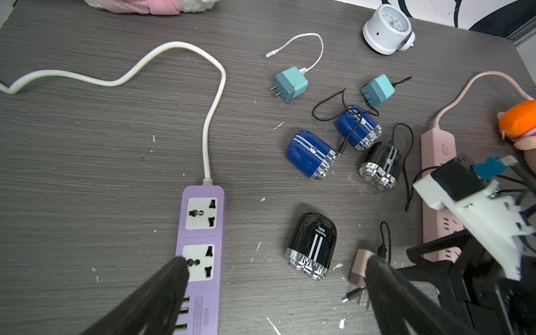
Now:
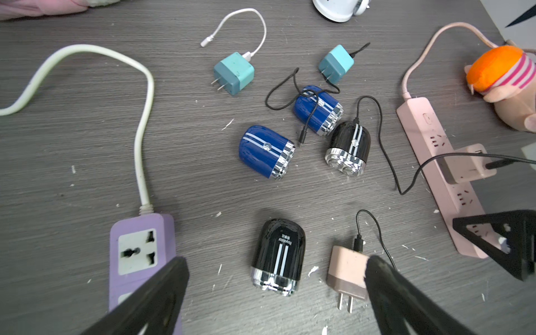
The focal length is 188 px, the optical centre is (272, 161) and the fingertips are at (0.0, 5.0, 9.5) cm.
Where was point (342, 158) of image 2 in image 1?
[377, 173]
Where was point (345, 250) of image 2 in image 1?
[370, 254]
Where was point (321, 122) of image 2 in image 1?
[361, 139]
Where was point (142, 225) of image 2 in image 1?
[207, 193]
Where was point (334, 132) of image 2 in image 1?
[370, 149]
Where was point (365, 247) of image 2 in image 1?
[386, 257]
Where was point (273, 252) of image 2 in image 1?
[309, 240]
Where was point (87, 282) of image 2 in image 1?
[153, 231]
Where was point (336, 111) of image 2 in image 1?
[376, 131]
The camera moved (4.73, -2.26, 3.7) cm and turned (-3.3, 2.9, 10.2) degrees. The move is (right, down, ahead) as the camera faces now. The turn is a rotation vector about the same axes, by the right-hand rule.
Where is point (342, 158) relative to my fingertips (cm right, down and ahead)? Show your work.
Same point in image 1: (377, 173)
Lens distortion: small
With the camera's turn undone = (377, 173) rotated by (3.3, -2.9, -10.2) degrees = (364, 145)
Disparity in x = 364 - 342 = 22 px
Pixels from centre = 364 - 272 = 92 px
Depth = (focal length · move right - pixels from centre · move ahead) / disparity = (188 · 4.73 - 92 · 3.7) / 22 = (889.24 - 340.4) / 22 = 548.84 / 22 = 24.9 cm
Right of the camera = (x - centre x) · depth / focal length = (342 - 272) · 24.9 / 188 = 9.3 cm
Down from the camera = (y - centre y) · depth / focal length = (158 - 161) · 24.9 / 188 = -0.4 cm
Offset = (right, down, depth) - fingertips = (9.3, -0.4, 24.9) - (0.0, 5.0, 9.5) = (9.3, -5.4, 15.4) cm
If I closed now, would that point be between the fingertips? no
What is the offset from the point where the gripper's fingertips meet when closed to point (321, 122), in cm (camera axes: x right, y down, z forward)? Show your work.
Same point in image 1: (361, 139)
Lens distortion: small
With the camera's turn undone = (361, 139) rotated by (3.3, -2.9, -10.2) degrees = (344, 114)
Disparity in x = 344 - 321 = 23 px
Pixels from centre = 344 - 272 = 72 px
Depth = (focal length · move right - pixels from centre · move ahead) / disparity = (188 · 4.73 - 72 · 3.7) / 23 = (889.24 - 266.4) / 23 = 622.84 / 23 = 27.1 cm
Right of the camera ≈ 7.0 cm
Down from the camera ≈ -5.2 cm
Offset = (right, down, depth) - fingertips = (7.0, -5.2, 27.1) - (0.0, 5.0, 9.5) = (7.0, -10.2, 17.6) cm
If I closed now, would that point be between the fingertips? no
